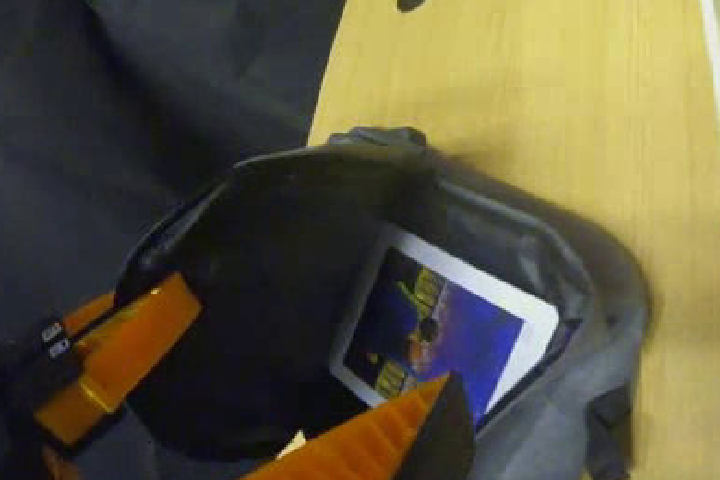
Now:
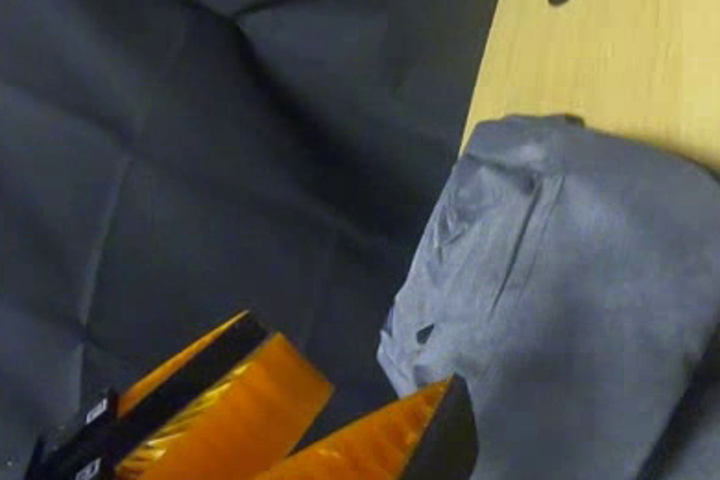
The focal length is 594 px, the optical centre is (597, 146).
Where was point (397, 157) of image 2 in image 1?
[240, 139]
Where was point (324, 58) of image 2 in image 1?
[172, 38]
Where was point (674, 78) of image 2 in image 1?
[506, 105]
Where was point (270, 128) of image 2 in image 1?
[121, 111]
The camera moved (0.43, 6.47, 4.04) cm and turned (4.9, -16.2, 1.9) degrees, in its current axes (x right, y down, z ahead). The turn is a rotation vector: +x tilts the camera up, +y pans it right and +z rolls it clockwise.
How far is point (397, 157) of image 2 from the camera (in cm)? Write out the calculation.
Same point in image 1: (240, 139)
Lens distortion: too large to triangulate
Depth ≈ 107.1 cm
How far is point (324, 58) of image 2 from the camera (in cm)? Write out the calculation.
Same point in image 1: (172, 38)
Lens distortion: too large to triangulate
Depth ≈ 94.7 cm
